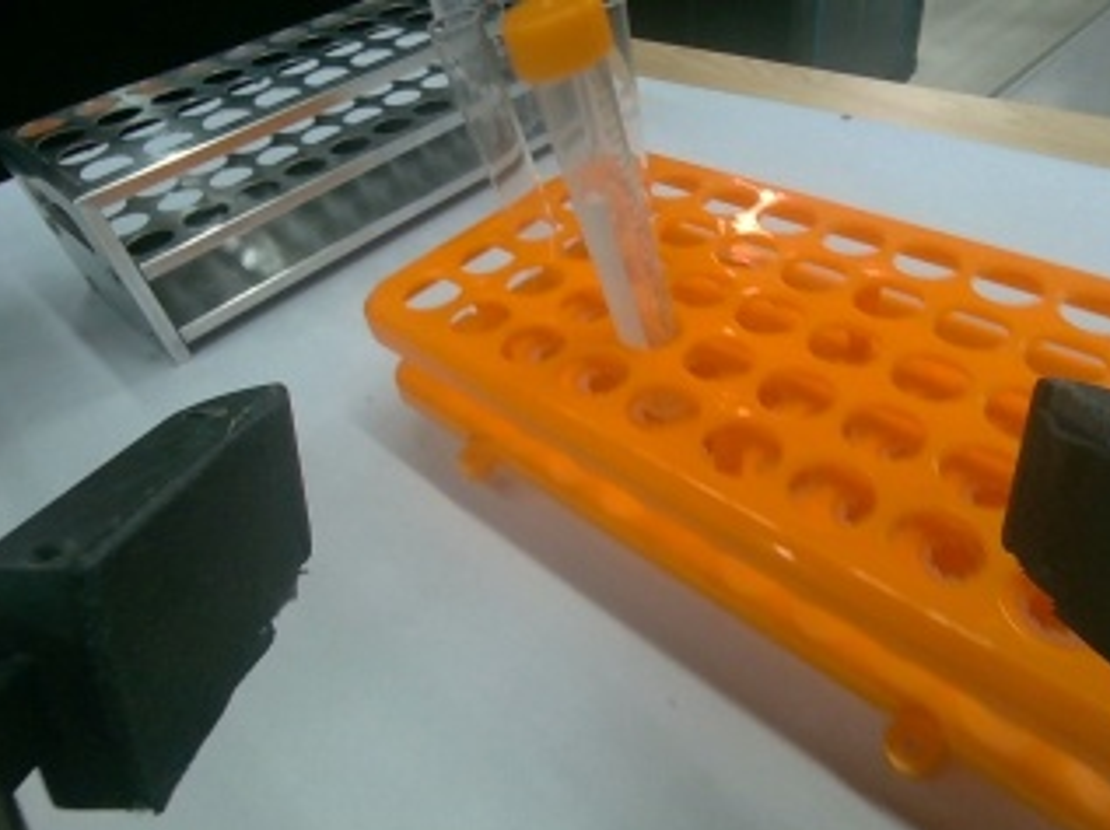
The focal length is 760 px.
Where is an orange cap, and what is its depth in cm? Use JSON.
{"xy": [569, 50], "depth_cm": 14.7}
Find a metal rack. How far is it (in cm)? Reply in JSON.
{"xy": [211, 180], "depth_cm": 30.5}
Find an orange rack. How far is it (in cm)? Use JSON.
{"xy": [786, 450], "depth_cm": 16.7}
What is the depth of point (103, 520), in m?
0.063
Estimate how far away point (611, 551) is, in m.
0.214
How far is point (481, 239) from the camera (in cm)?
25.2
